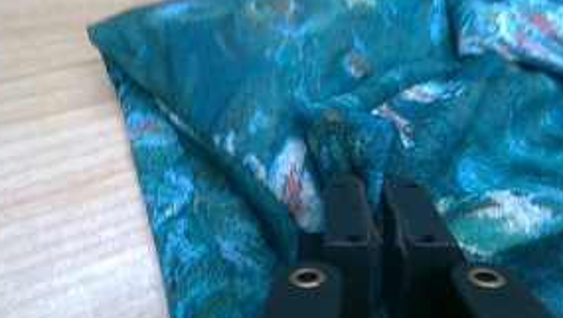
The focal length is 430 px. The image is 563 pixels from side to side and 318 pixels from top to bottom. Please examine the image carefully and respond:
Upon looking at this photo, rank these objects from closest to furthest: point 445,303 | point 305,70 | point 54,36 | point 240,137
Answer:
point 445,303, point 240,137, point 305,70, point 54,36

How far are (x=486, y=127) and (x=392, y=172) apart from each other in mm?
41

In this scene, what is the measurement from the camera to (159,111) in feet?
0.427

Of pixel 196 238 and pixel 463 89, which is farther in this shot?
pixel 463 89

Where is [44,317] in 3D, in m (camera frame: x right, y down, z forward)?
(-0.058, 0.039, 0.109)

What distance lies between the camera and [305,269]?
2.84 inches

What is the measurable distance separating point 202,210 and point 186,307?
24 millimetres

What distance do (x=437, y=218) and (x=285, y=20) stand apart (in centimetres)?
10.0

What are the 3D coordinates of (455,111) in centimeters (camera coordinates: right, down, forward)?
(5.3, -1.4, 12.7)

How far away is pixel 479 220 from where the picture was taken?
0.342 feet

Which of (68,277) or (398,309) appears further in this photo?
(68,277)

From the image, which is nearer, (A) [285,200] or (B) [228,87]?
(A) [285,200]

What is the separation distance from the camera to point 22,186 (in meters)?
0.130

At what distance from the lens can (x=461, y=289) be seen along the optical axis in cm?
6.3

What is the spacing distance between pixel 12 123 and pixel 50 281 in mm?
56

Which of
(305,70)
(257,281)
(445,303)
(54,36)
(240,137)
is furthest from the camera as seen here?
(54,36)

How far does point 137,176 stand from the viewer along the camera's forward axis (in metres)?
0.123

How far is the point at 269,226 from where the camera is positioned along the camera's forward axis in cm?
10.1

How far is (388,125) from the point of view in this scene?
0.370 feet

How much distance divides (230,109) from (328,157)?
3.2cm

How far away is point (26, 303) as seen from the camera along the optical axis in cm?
11.1

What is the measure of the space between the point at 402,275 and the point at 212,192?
54 mm

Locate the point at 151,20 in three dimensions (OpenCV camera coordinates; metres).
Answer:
(-0.039, -0.041, 0.137)
